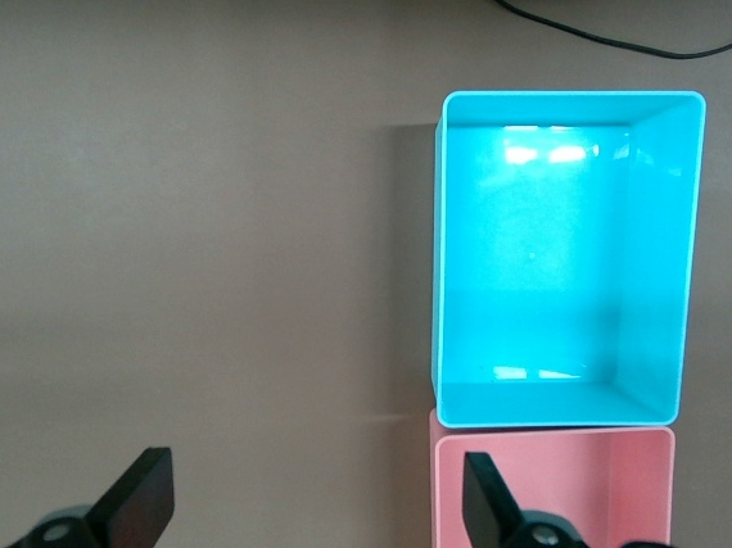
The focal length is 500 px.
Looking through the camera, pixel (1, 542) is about 60 centimetres away.
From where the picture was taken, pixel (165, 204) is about 55 centimetres away.
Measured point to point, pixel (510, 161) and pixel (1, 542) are 77 centimetres apart.
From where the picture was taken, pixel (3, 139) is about 54 centimetres away.
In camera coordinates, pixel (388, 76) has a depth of 54 centimetres.
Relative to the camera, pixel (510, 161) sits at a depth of 56 centimetres.
